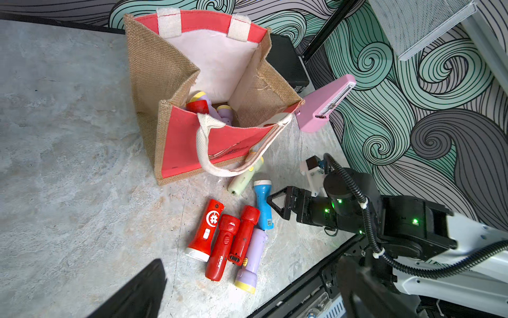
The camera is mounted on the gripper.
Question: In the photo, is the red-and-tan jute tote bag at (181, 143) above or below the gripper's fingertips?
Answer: In the photo, the red-and-tan jute tote bag at (181, 143) is above the gripper's fingertips.

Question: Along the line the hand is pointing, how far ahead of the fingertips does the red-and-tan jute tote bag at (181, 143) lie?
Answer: It's 19.8 cm.

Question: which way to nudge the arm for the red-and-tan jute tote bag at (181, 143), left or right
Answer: The red-and-tan jute tote bag at (181, 143)? left.

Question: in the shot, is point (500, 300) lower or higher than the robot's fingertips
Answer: Point (500, 300) is lower in the shot.

